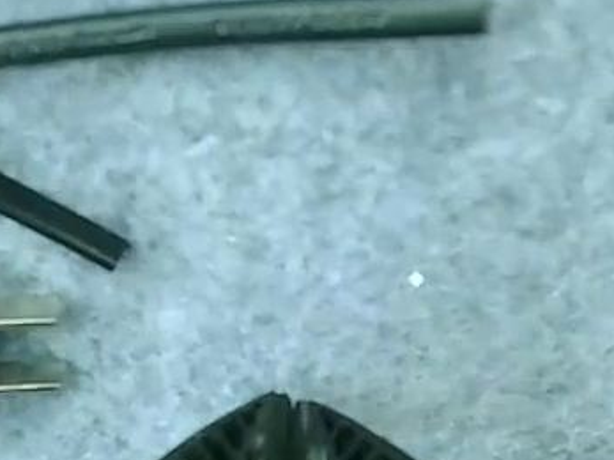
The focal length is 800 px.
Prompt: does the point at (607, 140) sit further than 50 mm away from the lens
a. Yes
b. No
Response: a

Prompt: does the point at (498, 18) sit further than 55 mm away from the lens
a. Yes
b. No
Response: a

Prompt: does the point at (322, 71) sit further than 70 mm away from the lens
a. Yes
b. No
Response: a

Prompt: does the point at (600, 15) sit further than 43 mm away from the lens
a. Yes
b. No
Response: a

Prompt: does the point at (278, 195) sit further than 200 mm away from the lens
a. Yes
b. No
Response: b

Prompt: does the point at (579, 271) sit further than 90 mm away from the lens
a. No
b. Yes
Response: b

